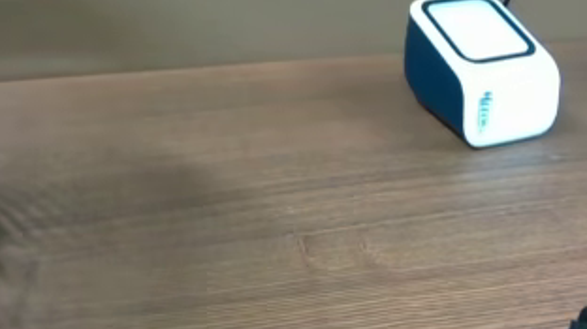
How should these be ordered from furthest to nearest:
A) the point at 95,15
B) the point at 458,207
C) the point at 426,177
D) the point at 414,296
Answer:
1. the point at 95,15
2. the point at 426,177
3. the point at 458,207
4. the point at 414,296

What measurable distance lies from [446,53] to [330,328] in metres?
0.25

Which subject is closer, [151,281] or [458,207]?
[151,281]

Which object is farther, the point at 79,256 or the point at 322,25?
the point at 322,25

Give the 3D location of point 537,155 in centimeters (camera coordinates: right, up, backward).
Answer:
(18.7, 0.8, -47.9)

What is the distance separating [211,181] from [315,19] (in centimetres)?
24.5

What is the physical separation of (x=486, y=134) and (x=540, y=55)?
0.08 metres

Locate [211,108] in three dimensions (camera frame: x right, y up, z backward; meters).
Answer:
(-0.073, 0.051, -0.541)

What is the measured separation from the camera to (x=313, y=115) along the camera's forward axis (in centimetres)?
52.9

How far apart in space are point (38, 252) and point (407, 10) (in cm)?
42.9

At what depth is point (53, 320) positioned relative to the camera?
0.33m

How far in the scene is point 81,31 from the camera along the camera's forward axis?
1.877 feet

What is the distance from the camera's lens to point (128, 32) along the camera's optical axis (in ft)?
1.91

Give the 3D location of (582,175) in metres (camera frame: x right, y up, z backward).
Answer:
(0.211, -0.008, -0.457)

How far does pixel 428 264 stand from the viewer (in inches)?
14.73

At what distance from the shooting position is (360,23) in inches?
24.57

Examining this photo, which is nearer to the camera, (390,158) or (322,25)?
(390,158)

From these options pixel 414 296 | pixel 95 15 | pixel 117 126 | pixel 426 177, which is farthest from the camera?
pixel 95 15

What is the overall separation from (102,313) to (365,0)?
0.41 metres

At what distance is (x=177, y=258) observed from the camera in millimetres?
376

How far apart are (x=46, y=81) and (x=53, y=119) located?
8.1 cm

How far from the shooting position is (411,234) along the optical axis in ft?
1.30

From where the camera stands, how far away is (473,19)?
50.6 cm
